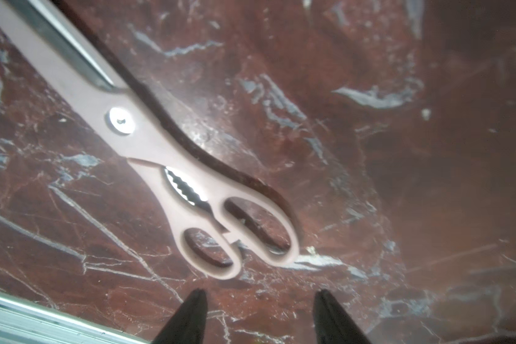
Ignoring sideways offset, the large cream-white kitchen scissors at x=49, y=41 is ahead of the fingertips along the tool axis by 4.1cm.
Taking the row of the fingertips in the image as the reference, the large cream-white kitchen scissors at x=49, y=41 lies above it.
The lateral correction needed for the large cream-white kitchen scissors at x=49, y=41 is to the left.
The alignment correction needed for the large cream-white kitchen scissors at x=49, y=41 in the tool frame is 9.0cm to the left and 9.8cm up.
